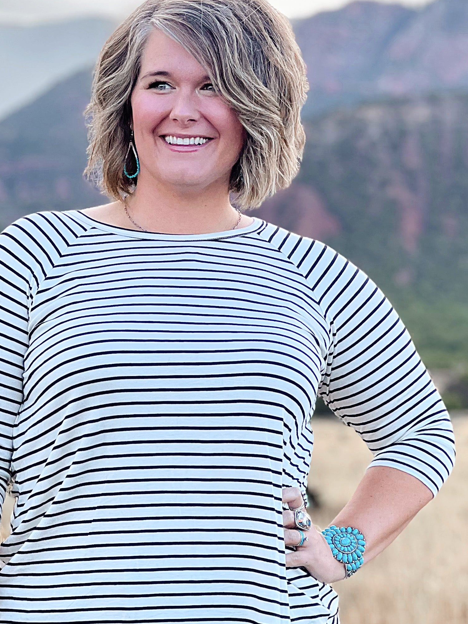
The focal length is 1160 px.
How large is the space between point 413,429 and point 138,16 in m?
0.79

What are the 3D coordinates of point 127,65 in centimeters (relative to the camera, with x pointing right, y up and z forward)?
(-17, 39, 183)

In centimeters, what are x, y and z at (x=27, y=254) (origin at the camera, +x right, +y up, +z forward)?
(-30, 9, 171)

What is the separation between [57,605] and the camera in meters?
1.56

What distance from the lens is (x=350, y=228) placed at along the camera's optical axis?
7334 centimetres

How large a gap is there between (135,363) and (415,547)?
7.85 metres

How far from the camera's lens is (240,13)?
178cm

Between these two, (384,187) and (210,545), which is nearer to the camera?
(210,545)

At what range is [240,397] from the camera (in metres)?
1.62

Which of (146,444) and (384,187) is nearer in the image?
(146,444)

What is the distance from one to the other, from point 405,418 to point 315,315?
240 millimetres

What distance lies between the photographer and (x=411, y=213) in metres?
76.5

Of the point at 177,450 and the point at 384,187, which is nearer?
the point at 177,450

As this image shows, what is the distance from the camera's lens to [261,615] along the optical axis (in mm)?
1592

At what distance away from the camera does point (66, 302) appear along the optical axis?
1.67 metres

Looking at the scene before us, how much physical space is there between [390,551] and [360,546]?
303 inches

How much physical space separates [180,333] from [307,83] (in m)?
0.58

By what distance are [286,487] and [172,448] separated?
0.19m

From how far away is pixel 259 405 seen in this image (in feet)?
5.35

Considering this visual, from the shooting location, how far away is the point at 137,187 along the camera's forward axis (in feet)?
6.19

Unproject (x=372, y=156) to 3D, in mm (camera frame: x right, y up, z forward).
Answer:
(9396, 10526, 78656)
